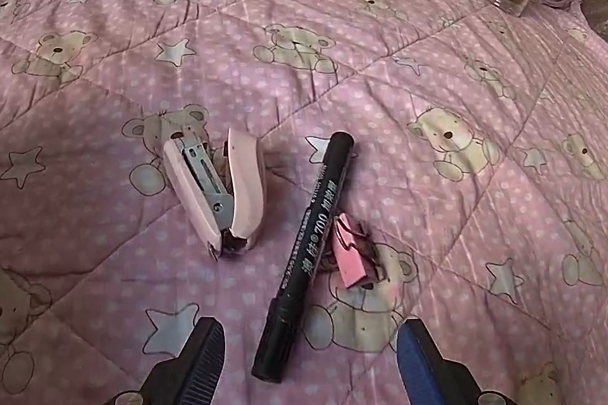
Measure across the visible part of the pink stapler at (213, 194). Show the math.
True span ≈ 3.8 cm
Opposite edges: (181, 200), (264, 185)
Apparent span = sqrt((264 - 181)^2 + (200 - 185)^2) = 84 px
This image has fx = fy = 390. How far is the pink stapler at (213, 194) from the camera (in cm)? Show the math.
Depth = focal length * true span / apparent span = 390 * 3.8 / 84 = 17.6 cm
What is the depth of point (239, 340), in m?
0.154
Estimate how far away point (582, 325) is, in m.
0.199
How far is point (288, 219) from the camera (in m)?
0.188
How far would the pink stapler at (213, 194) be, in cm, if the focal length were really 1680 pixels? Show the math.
Depth = focal length * true span / apparent span = 1680 * 3.8 / 84 = 76.0 cm
